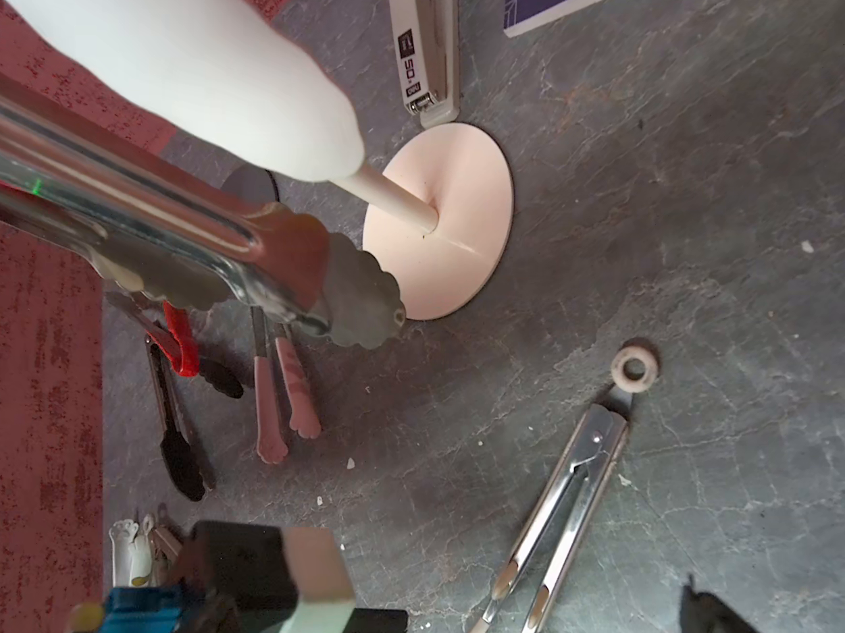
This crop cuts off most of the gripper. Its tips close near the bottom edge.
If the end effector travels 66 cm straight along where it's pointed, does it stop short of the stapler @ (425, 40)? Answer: no
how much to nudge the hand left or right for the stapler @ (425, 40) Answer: left: 2.4 cm
